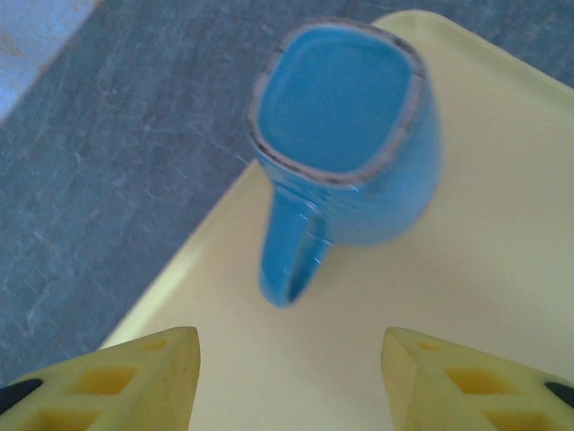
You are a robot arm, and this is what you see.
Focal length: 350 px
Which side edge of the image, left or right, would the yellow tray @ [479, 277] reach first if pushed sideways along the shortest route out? right
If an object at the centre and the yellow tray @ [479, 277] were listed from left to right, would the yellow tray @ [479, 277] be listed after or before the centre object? after
